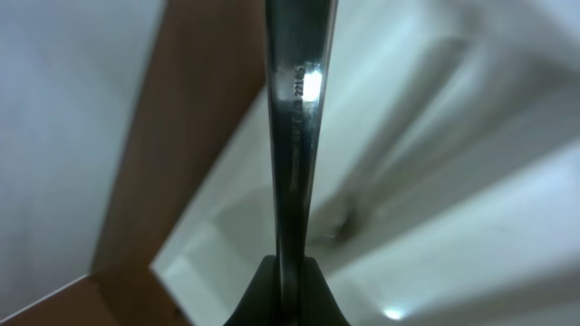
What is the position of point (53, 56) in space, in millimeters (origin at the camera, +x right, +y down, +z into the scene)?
(-198, -89, 246)

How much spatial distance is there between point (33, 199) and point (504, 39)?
1.681 feet

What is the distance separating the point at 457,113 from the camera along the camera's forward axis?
165 millimetres

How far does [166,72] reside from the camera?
0.304 metres

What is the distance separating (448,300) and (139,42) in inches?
13.80

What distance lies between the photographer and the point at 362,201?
21.8cm

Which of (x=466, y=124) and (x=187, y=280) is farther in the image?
(x=187, y=280)

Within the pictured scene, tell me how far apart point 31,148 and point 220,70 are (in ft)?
0.755

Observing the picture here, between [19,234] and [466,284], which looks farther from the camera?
[19,234]

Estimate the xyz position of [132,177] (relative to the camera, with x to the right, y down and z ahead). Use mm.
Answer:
(-228, 24, 431)

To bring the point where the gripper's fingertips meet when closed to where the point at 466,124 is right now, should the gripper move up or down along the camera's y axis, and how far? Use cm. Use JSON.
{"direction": "up", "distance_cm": 5.6}

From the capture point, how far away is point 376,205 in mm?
212

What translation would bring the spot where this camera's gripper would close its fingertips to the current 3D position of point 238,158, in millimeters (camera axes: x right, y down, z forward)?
(-35, -37, 118)

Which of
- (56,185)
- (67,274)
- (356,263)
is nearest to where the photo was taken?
(356,263)

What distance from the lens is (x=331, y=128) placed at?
0.214 metres

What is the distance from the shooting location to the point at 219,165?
22.5 cm

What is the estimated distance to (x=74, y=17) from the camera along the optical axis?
0.762ft

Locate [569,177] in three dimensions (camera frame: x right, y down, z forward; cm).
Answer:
(14.1, 0.8, 14.5)

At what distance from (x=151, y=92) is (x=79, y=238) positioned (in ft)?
1.332

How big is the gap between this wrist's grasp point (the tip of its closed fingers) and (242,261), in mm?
171

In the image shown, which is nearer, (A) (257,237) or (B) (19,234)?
(A) (257,237)

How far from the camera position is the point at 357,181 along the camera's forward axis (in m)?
0.215

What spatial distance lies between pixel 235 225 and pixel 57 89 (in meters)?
0.212

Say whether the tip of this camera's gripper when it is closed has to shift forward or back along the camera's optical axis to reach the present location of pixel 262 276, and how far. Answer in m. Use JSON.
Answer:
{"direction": "back", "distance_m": 0.019}

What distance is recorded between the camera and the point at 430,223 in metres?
0.194

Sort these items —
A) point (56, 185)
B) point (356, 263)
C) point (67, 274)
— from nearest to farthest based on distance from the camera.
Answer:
1. point (356, 263)
2. point (56, 185)
3. point (67, 274)

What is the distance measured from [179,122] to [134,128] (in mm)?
101
